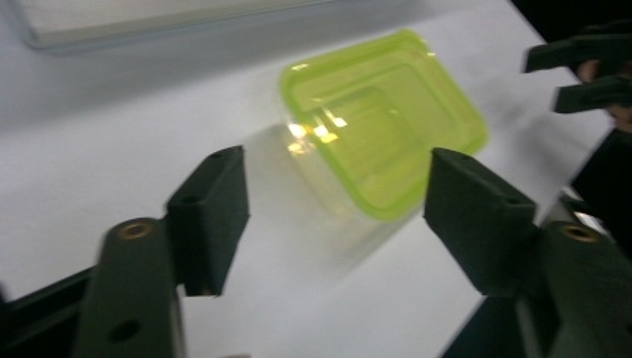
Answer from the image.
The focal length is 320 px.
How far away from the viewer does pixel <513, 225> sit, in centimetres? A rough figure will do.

About 8 centimetres.

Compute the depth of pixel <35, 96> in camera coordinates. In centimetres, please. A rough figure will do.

Maybe 17 centimetres.

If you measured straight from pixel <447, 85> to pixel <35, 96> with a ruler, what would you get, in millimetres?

About 273 millimetres, straight-line.

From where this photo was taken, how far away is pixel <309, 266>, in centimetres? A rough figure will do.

20 centimetres.

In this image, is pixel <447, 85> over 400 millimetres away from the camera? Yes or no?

No.

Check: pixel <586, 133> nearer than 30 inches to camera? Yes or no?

Yes.

